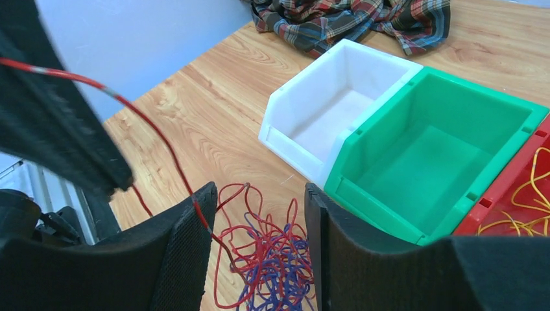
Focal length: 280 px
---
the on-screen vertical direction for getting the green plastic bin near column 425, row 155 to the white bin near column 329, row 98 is up
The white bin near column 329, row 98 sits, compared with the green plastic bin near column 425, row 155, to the left in the photo.
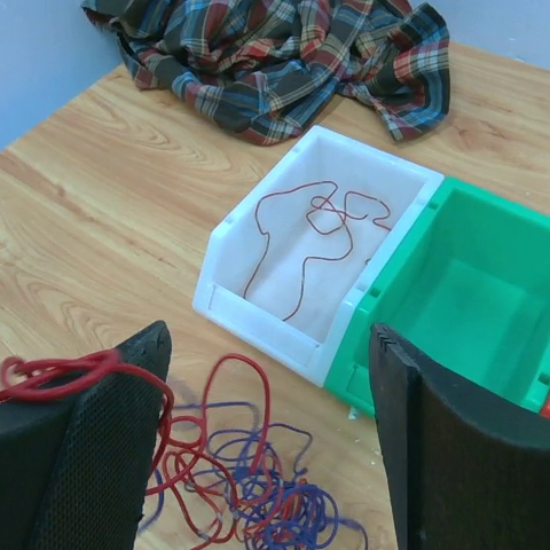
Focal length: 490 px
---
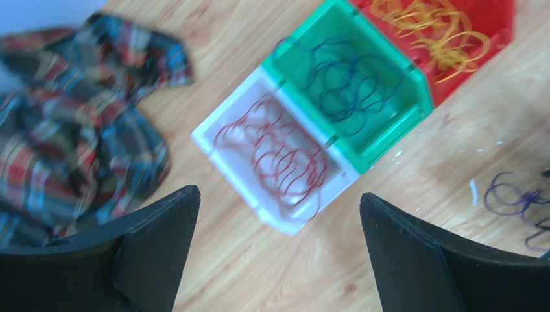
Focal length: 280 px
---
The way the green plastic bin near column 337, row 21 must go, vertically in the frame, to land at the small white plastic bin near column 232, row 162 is down.
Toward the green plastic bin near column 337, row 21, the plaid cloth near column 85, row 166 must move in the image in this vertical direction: up.
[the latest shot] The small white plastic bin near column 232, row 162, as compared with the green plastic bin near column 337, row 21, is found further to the left in the image.
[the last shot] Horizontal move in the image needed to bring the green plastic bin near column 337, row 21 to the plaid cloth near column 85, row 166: left.
